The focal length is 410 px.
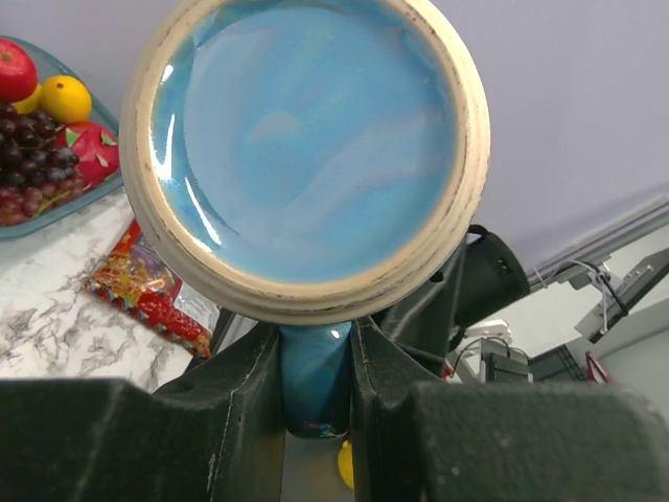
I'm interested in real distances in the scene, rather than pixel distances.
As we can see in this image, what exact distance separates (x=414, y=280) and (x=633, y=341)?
326.6 centimetres

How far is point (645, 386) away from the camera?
8.141ft

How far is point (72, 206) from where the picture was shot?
20.47 inches

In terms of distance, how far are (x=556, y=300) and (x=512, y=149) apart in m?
2.56

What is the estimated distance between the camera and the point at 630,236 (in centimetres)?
71.6

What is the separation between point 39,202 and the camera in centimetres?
51.9

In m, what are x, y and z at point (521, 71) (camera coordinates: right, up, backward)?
(0.282, 0.282, -0.622)

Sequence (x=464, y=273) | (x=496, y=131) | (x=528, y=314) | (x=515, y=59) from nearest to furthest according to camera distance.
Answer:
(x=464, y=273) → (x=515, y=59) → (x=496, y=131) → (x=528, y=314)

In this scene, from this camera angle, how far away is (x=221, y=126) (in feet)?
0.30

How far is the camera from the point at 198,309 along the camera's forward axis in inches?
26.63

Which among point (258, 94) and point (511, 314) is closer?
point (258, 94)

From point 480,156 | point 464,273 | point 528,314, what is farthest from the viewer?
point 528,314

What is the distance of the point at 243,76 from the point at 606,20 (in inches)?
27.59

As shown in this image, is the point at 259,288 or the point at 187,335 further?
the point at 187,335

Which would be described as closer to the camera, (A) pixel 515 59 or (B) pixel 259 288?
(B) pixel 259 288

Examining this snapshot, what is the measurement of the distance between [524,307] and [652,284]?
2.58 metres

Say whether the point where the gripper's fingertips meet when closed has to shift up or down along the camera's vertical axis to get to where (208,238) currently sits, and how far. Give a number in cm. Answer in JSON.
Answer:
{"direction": "up", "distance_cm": 2.2}

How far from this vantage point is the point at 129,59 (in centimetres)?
67.3

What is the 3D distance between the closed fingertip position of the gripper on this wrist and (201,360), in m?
0.59

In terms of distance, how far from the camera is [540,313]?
2876 millimetres

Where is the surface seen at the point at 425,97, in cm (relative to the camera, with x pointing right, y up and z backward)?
(2.0, 3.5, -9.0)

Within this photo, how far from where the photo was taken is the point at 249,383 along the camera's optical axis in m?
0.08

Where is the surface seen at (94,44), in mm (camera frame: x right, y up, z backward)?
(-400, 348, -667)

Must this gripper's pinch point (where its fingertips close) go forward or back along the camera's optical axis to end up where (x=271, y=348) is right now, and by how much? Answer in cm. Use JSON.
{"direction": "back", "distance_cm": 5.2}

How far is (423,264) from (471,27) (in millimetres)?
635

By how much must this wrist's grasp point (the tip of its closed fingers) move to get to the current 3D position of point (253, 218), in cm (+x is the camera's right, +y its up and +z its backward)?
(-1.2, 2.7, 5.7)

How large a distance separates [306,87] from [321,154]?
0.01m
